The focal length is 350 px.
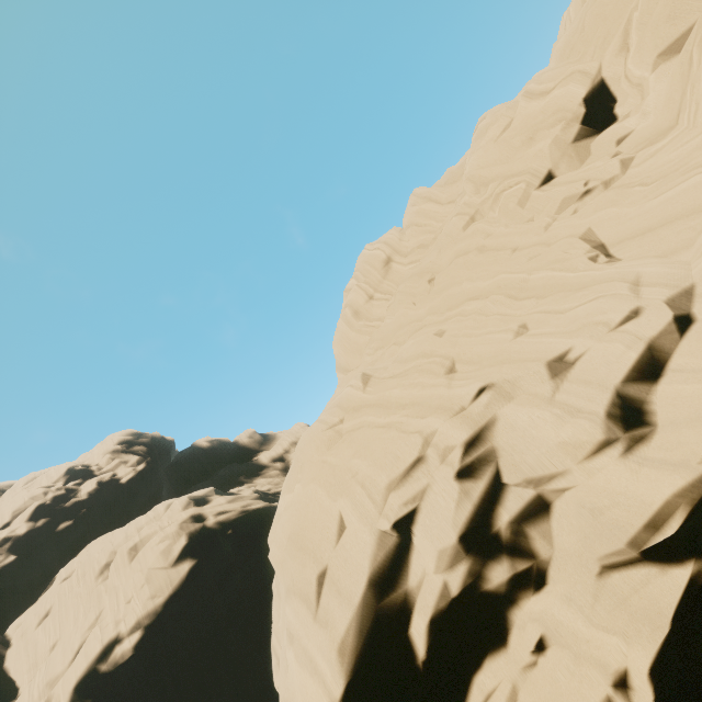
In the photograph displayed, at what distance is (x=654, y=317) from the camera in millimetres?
8711

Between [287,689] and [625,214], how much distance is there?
19.0 m

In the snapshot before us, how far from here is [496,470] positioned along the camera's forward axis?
8414 mm

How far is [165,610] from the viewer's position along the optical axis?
3784 centimetres

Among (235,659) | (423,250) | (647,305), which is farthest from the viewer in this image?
(235,659)

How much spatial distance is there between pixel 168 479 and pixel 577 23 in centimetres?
8563

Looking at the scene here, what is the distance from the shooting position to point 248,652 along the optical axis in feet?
130

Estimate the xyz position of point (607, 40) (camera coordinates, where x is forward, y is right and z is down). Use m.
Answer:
(14.95, 10.91, -13.25)

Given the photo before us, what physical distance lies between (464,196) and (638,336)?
43.7 ft

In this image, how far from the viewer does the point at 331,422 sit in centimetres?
1272

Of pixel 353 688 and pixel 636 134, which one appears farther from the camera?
pixel 636 134

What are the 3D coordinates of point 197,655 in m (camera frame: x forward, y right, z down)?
(37.25, -16.24, 32.30)

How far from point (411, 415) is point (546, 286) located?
22.3ft

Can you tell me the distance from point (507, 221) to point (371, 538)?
15.1 m

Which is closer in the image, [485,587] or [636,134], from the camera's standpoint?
[485,587]

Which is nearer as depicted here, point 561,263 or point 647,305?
point 647,305

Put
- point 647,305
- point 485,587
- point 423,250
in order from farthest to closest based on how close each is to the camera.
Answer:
point 423,250
point 647,305
point 485,587

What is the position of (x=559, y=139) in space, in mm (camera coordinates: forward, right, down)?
(15695, 9344, -9442)

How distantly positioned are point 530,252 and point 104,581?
187 feet

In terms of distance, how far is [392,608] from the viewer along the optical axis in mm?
8609

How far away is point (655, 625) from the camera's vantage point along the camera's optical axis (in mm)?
6590

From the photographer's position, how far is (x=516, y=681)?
25.9ft

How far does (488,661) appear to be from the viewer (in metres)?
8.18
